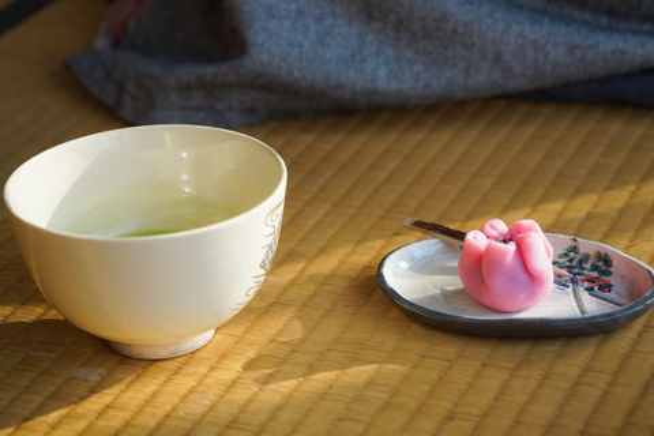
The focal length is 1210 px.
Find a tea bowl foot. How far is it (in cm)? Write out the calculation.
Position in the image: (162, 348)
Opposite edges: (112, 349), (210, 339)
Size in the image = sqrt((210 - 112)^2 + (349 - 339)^2) = 99 px
True size ≈ 4.6 cm
Depth = focal length * true size / size in the image = 1210 * 4.6 / 99 = 56.2 cm
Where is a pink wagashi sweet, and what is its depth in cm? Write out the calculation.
Position in the image: (507, 265)
Opposite edges: (459, 260), (551, 269)
Size in the image = sqrt((551 - 459)^2 + (269 - 260)^2) = 92 px
True size ≈ 4.3 cm
Depth = focal length * true size / size in the image = 1210 * 4.3 / 92 = 56.6 cm
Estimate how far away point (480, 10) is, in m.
0.792
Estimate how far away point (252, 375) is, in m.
0.551
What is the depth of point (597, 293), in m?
0.582
